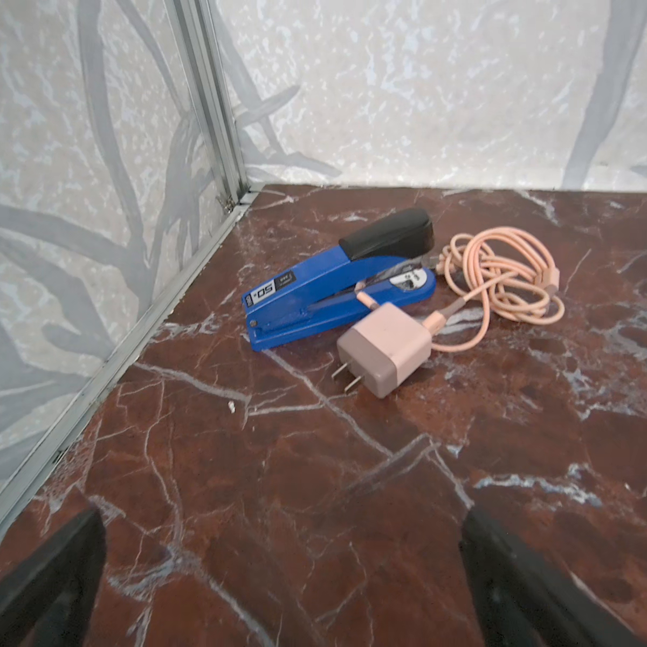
[INFO] the pink charger ahead of fingertips along the approach axis: 13.0 cm
[INFO] camera range to the blue stapler: 26.1 cm
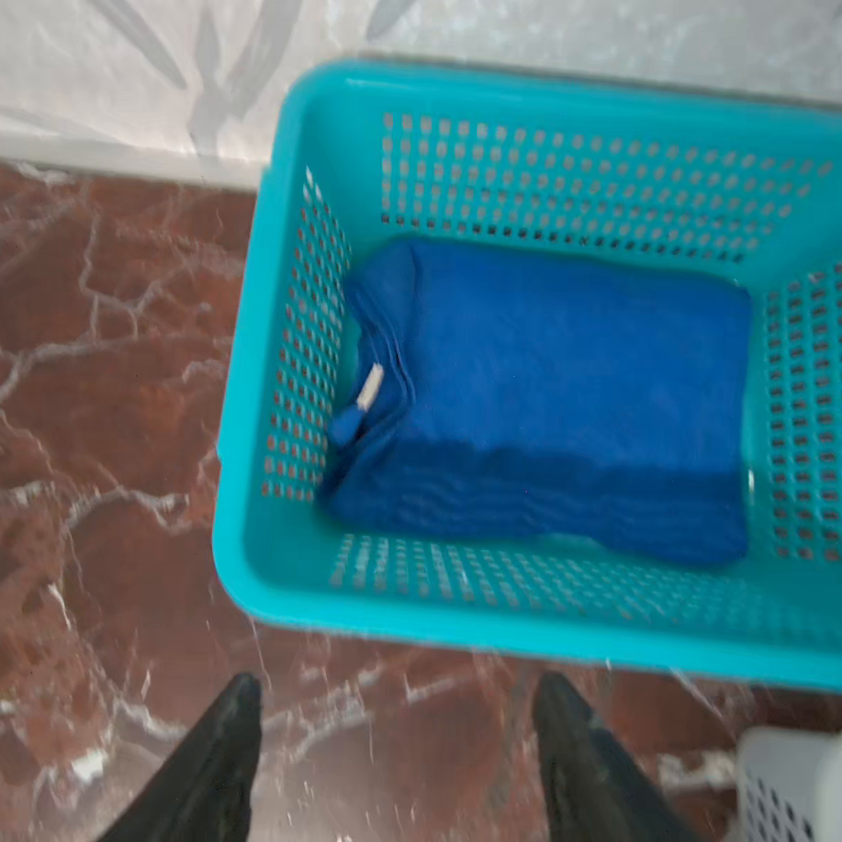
[INFO] the small white tag at (368,384) ahead of fingertips along the approach axis: 20.1 cm
[INFO] camera range to the teal basket at (610,646): 20.2 cm
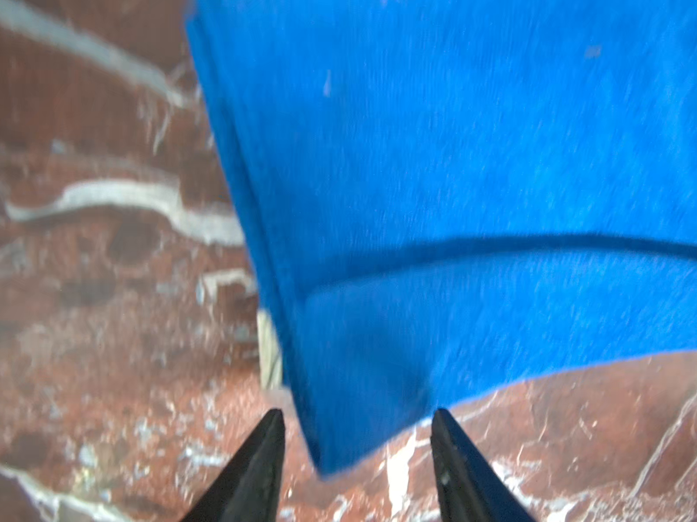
[INFO] the blue towel at (484,181) ahead of fingertips along the approach axis: 3.9 cm
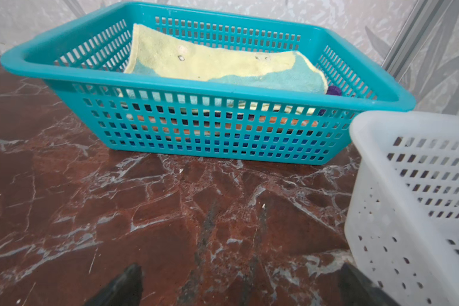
[INFO] the white plastic basket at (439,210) ahead of fingertips along the approach axis: 8.9 cm
